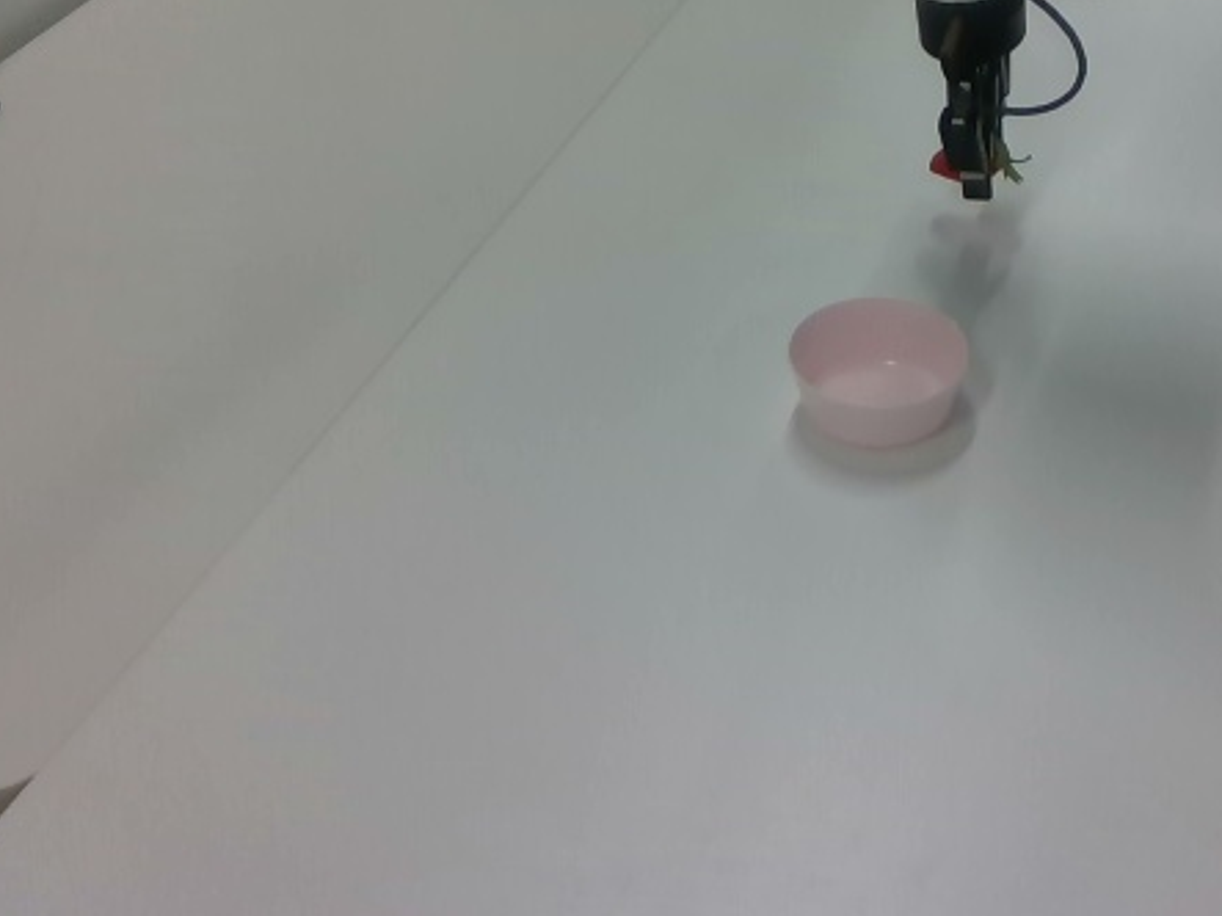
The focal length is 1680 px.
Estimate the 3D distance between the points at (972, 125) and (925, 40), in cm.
6.9
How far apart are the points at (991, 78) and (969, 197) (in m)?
0.098
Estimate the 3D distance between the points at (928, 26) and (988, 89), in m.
0.068
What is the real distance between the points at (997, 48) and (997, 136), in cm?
12.5
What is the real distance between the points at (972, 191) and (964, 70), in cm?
11.1
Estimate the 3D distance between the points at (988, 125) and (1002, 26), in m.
0.083
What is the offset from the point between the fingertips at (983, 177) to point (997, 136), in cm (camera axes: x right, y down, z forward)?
1.0, -3.1, -0.3
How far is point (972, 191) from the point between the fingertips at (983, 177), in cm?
3.4
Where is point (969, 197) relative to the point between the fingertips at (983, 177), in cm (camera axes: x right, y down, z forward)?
-1.5, 1.6, -2.7
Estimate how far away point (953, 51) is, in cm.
115.2
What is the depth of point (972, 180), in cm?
122.5
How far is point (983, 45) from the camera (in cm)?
114.5
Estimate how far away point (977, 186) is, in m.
1.227
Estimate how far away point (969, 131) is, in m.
1.155
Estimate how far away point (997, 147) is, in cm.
126.8
